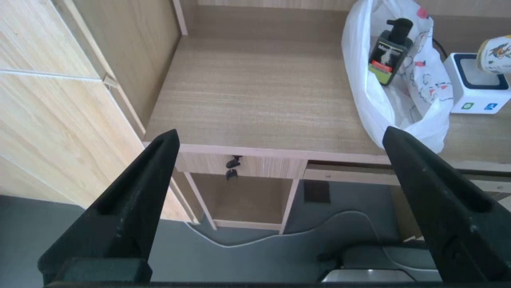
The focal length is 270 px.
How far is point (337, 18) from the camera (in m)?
0.71
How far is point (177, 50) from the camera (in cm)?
63.5
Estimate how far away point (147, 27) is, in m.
0.52
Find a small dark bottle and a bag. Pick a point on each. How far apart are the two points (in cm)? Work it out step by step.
Small dark bottle: at (393, 46), depth ≈ 50.5 cm
Bag: at (409, 105), depth ≈ 54.0 cm
Gap in the image plane ≈ 11.8 cm
Depth gap = 54.0 - 50.5 = 3.5 cm
Total distance = sqrt(gap in the image plane^2 + depth gap^2) = sqrt(11.8^2 + 3.5^2) = 12.3 cm
